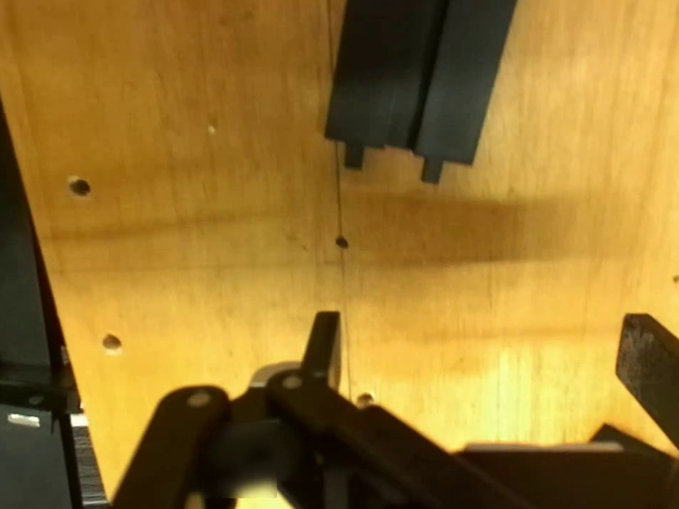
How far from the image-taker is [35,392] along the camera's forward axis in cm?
35.7

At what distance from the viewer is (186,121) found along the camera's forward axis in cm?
23.4

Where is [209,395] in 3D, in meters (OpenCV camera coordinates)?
(-0.027, 0.029, 0.110)

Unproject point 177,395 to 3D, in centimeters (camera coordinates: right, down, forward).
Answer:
(-3.3, 2.9, 11.0)

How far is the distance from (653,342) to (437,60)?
0.437 feet

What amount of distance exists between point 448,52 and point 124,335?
20.5 cm

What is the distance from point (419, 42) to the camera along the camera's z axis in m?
0.208

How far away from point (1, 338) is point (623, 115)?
0.403 meters

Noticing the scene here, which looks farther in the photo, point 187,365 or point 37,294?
point 37,294

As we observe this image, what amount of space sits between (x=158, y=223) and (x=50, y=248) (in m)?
0.054

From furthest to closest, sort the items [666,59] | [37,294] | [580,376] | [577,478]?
[37,294], [580,376], [666,59], [577,478]

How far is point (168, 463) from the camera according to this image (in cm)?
9.1

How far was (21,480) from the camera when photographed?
0.426m

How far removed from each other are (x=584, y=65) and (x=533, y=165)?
4.6cm

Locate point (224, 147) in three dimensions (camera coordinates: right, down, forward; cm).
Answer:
(-5.1, -4.8, 23.6)

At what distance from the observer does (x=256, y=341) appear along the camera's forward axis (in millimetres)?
269

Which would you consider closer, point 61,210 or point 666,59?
point 666,59

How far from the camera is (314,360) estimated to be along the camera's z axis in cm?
12.7

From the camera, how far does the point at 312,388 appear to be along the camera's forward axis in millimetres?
113

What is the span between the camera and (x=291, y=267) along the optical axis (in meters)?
0.254

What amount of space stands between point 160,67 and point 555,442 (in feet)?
0.887

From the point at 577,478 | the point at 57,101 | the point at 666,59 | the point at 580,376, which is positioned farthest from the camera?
the point at 580,376
